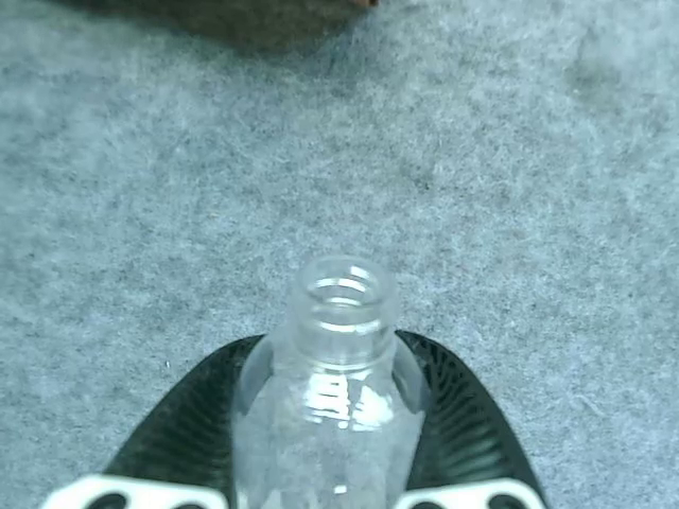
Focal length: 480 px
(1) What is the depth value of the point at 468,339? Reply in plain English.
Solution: About 18.0cm.
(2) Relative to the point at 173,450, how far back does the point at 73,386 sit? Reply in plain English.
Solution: Around 9.4cm, I think.
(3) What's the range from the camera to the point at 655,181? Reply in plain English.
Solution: The camera is 17.1cm from the point at 655,181.
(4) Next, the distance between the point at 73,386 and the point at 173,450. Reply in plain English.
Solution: That's roughly 11.9cm.
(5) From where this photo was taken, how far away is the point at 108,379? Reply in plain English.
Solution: 17.5cm or so.
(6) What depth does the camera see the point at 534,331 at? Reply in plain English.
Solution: The point at 534,331 sits about 18.1cm away.
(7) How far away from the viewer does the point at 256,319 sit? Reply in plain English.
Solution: Estimated at 17.3cm.
